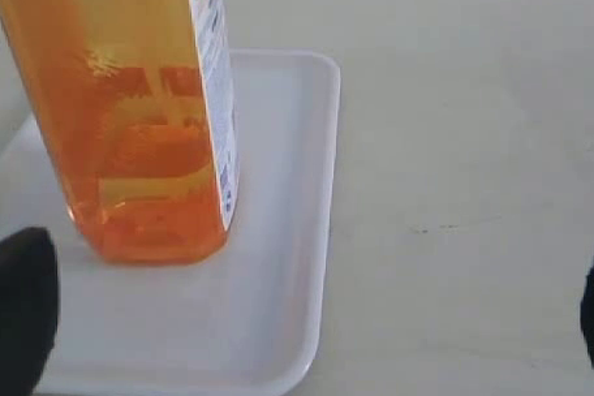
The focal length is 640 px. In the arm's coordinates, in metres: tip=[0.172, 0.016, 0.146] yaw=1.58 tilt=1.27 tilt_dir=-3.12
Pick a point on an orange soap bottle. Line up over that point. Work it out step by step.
Orange soap bottle: at (113, 39)
Going straight down, the gripper lands: below the image
Offset right in the image ≈ -0.084 m
Offset up in the image ≈ 0.136 m
Image right, in the arm's axes = (cos(yaw), sin(yaw)) = (cos(1.58), sin(1.58)) = (-0.009, 1.000)
Image up, in the arm's axes = (-sin(yaw), cos(yaw)) = (-1.000, -0.009)
Move = offset right · image right + offset up · image up = -0.084 · (-0.009, 1.000) + 0.136 · (-1.000, -0.009) = (-0.135, -0.085) m
New position = tip + move = (0.172, 0.016) + (-0.135, -0.085) = (0.037, -0.069) m
Distance to move = √((-0.135)² + (-0.085)²) = 0.160 m
Lined up before moving (within 0.02 m)? 0.160 ≥ 0.02, so no
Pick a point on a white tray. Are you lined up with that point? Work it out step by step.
White tray: at (270, 301)
Going straight down, the gripper lands: below the image
Offset right in the image ≈ -0.034 m
Offset up in the image ≈ 0.110 m
Image right, in the arm's axes = (cos(yaw), sin(yaw)) = (cos(1.58), sin(1.58)) = (-0.009, 1.000)
Image up, in the arm's axes = (-sin(yaw), cos(yaw)) = (-1.000, -0.009)
Move = offset right · image right + offset up · image up = -0.034 · (-0.009, 1.000) + 0.110 · (-1.000, -0.009) = (-0.110, -0.035) m
New position = tip + move = (0.172, 0.016) + (-0.110, -0.035) = (0.062, -0.019) m
Distance to move = √((-0.110)² + (-0.035)²) = 0.115 m
Lined up (within 0.02 m)? 0.115 ≥ 0.02, so no
